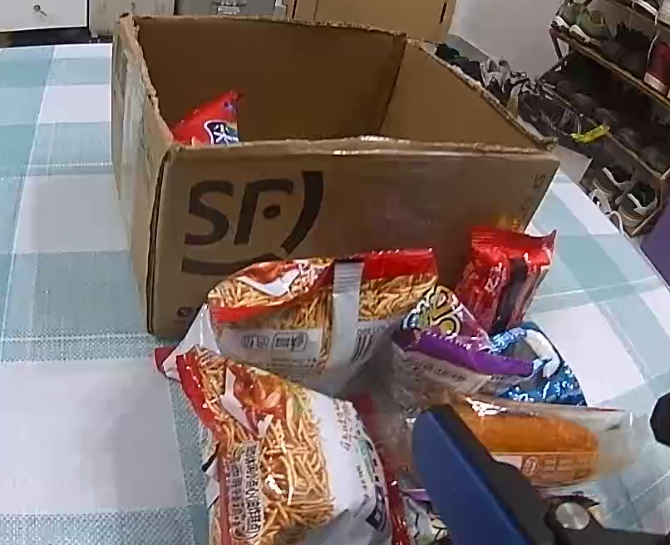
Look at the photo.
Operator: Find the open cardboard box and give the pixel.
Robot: (347, 226)
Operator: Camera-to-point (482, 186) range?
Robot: 28.6 cm
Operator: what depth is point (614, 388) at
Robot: 36.2 cm
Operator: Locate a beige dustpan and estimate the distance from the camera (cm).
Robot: I can't find the beige dustpan in this picture.
